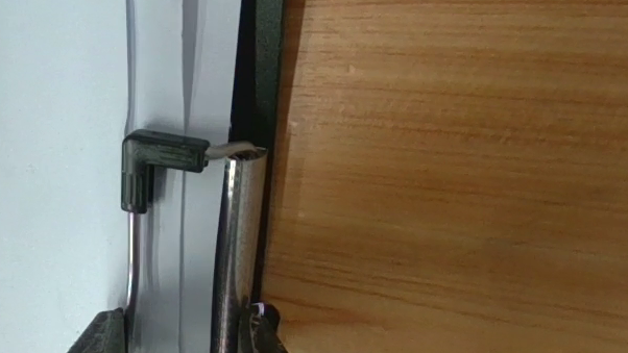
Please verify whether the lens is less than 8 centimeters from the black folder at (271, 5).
no
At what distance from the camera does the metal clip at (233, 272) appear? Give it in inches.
The depth is 5.5 inches.
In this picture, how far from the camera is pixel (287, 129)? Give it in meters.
Estimated at 0.134 meters.
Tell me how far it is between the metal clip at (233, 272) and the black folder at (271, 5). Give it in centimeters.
They're about 5.3 centimeters apart.
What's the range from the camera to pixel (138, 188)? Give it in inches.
It's 5.4 inches away.
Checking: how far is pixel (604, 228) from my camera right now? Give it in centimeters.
About 12.3 centimeters.
